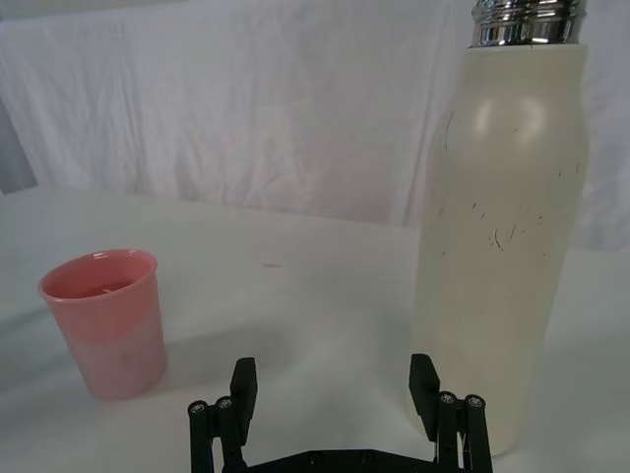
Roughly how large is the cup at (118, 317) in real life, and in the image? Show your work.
True size ≈ 10.1 cm
Endpoints: (86, 255), (153, 386)
Size in the image = √((153 − 86)² + (386 − 255)²) = 147 px
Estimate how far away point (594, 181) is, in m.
0.477
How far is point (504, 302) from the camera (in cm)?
16.8
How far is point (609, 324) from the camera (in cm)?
31.8
